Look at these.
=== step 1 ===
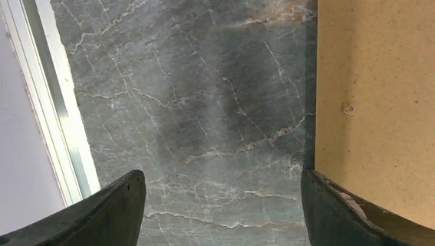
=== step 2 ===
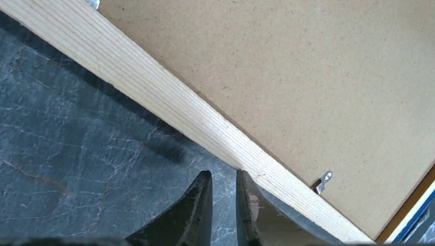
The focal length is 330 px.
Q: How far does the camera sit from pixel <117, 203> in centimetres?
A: 14.4
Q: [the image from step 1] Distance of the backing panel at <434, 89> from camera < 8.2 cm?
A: No
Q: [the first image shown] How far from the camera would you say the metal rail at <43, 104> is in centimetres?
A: 23.4
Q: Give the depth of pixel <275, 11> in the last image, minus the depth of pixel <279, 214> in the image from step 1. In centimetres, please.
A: -2.9
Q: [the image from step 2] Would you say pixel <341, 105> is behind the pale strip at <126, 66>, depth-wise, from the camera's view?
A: Yes
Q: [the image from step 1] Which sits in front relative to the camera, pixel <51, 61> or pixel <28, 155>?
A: pixel <51, 61>
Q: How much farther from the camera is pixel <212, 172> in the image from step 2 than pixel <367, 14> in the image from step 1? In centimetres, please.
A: 5.0
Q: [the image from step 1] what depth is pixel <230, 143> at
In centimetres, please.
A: 15.5
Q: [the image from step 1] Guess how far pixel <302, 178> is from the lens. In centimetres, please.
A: 14.7
